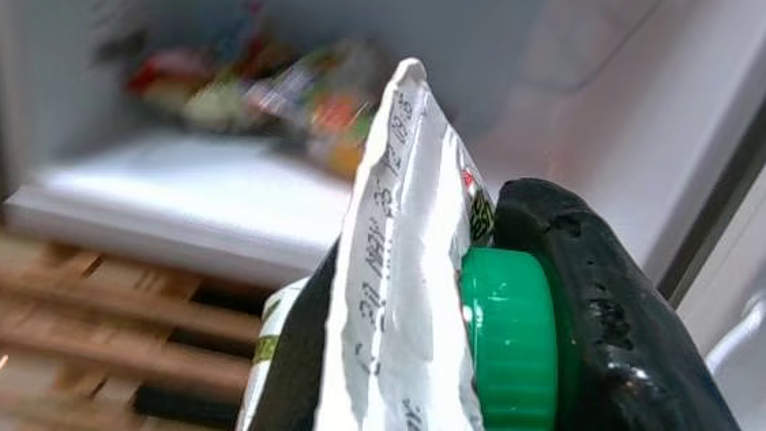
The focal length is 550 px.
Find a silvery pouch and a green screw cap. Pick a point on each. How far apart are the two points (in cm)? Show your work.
Silvery pouch: pixel (394, 229), depth ≈ 6.9 cm
Green screw cap: pixel (511, 344), depth ≈ 6.5 cm
Offset in the image plane ≈ 1.9 cm
Depth offset = 6.9 − 6.5 = 0.4 cm
Straight-line distance = √(offset in the image plane² + depth offset²) = √(1.9² + 0.4²) = 1.9 cm
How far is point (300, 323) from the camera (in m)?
0.062
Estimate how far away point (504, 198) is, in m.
0.086
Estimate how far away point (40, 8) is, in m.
0.294
